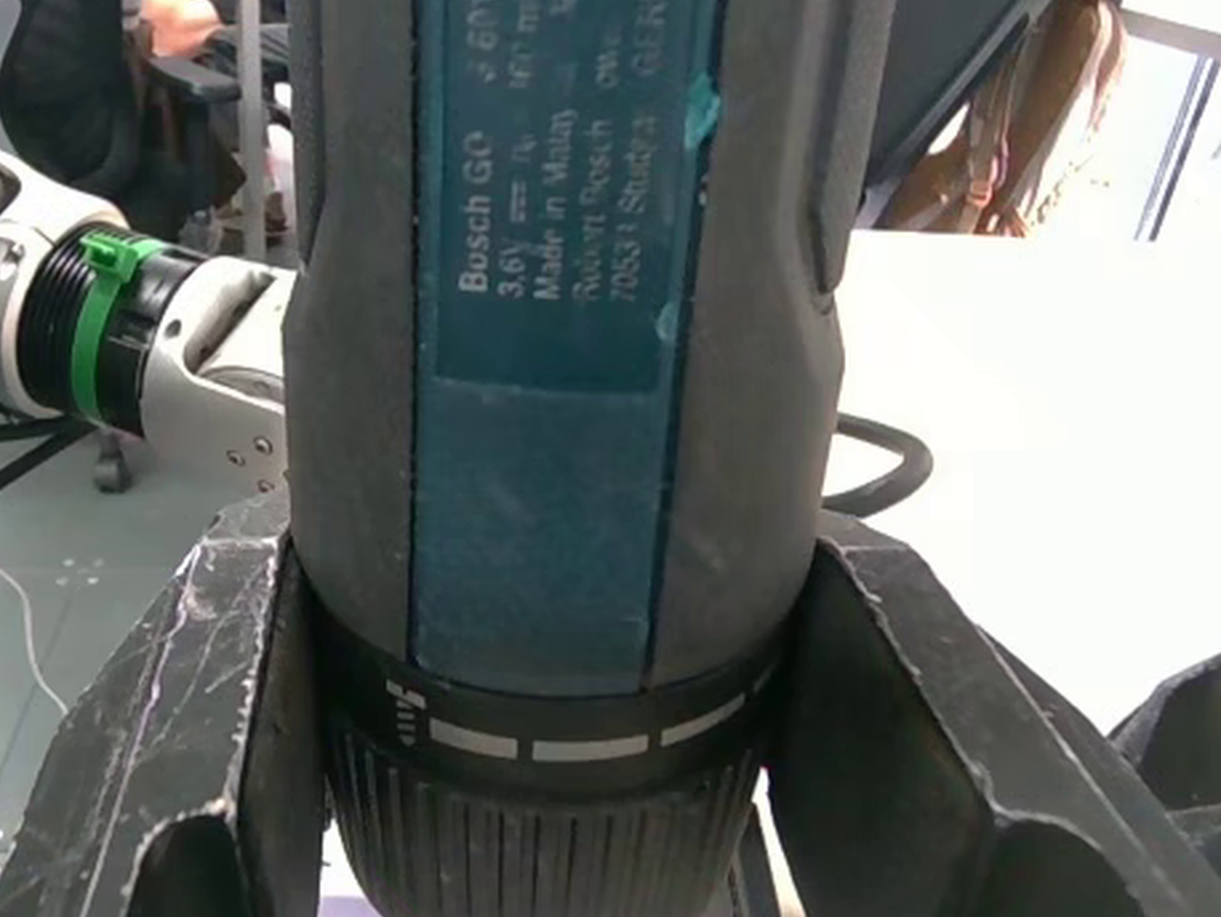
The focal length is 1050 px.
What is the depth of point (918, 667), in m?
0.063
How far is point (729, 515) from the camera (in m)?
0.065
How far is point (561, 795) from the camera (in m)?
0.073
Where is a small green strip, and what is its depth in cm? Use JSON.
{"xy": [115, 259], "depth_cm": 27.0}
